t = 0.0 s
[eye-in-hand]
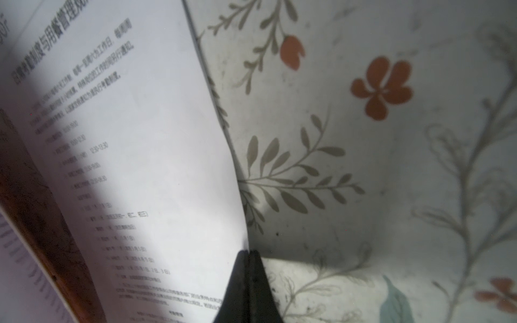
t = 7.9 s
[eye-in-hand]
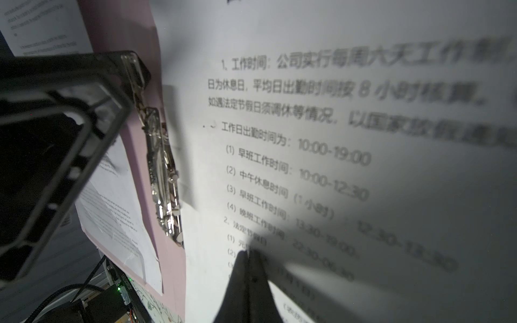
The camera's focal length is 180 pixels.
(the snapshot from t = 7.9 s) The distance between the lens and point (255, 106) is 2.6 inches.
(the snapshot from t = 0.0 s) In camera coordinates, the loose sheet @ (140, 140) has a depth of 4.0 inches.
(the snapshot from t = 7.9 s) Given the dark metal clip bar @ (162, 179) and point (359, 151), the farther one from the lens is the dark metal clip bar @ (162, 179).
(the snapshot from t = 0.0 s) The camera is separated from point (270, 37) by 2.6 inches.
